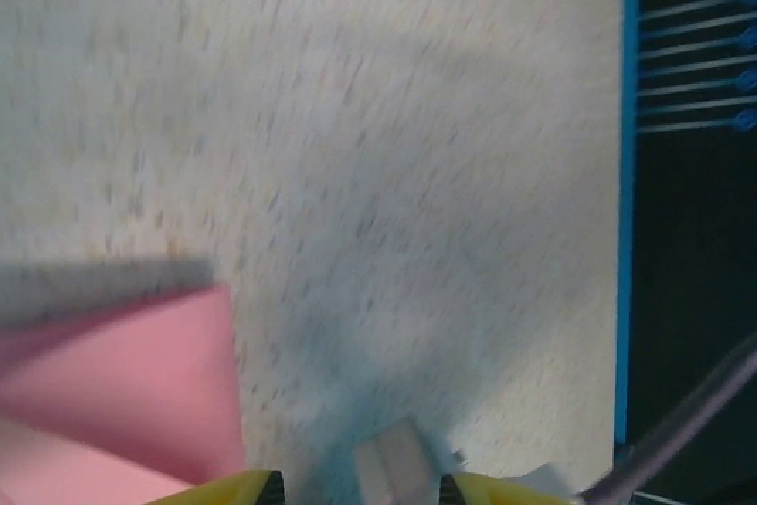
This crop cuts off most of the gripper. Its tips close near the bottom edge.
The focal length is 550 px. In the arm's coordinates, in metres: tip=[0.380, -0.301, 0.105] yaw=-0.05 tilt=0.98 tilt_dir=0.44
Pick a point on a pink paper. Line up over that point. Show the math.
Pink paper: pixel (99, 395)
Spot straight below the gripper: (100, 407)
Offset right in the picture: about 0.000 m
Offset up in the picture: about 0.004 m
Picture right, in the arm's axes = (cos(yaw), sin(yaw)) = (cos(-0.05), sin(-0.05)) = (0.999, -0.050)
Picture up, in the arm's axes = (-sin(yaw), cos(yaw)) = (0.050, 0.999)
Move = offset right * picture right + offset up * picture up = 0.000 * (0.999, -0.050) + 0.004 * (0.050, 0.999) = (0.000, 0.004) m
Target = tip + move = (0.380, -0.301) + (0.000, 0.004) = (0.380, -0.297) m
Distance to move = sqrt(0.000^2 + 0.004^2) = 0.004 m
Already lined up (within 0.02 m)? 0.004 < 0.02, so yes
